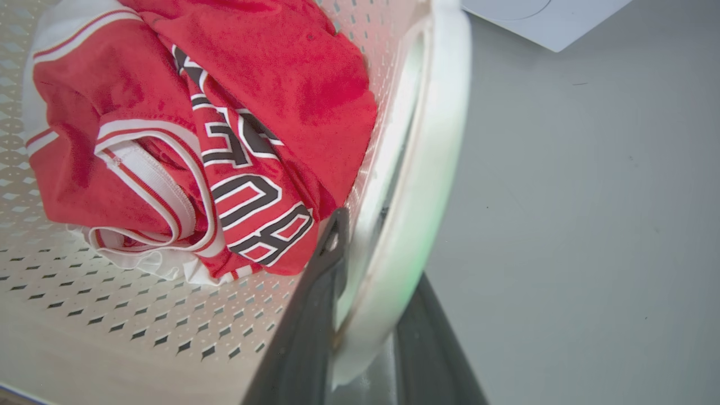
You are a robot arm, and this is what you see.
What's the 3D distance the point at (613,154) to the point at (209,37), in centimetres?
47.8 cm
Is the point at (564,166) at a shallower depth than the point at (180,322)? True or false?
False
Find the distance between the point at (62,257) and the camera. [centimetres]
18.4 cm
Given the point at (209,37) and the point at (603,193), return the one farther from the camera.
The point at (603,193)
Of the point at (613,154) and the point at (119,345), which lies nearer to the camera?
The point at (119,345)
